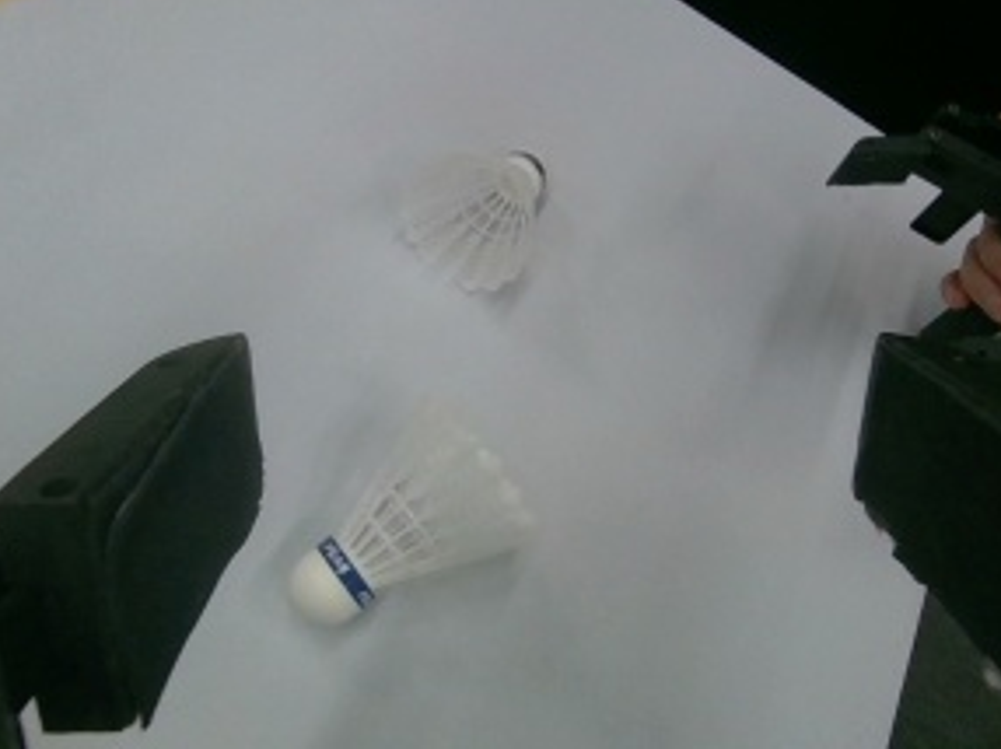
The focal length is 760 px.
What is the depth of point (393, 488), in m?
0.249
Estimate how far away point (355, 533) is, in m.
0.249
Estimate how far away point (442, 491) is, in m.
0.242
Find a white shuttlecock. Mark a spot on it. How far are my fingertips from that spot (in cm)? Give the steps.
Where the fingertips would meet: pixel (549, 379), depth ≈ 11.4 cm
White shuttlecock: pixel (439, 516), depth ≈ 24.3 cm
Forward = object depth − fingertip depth = 24.3 − 11.4 = 12.9 cm
Right of the fingertips ≈ -2.4 cm
Down from the fingertips ≈ 5.2 cm
Straight-line distance = √(forward² + right² + down²) = √(12.9² + (-2.4)² + 5.2²) = 14.1 cm
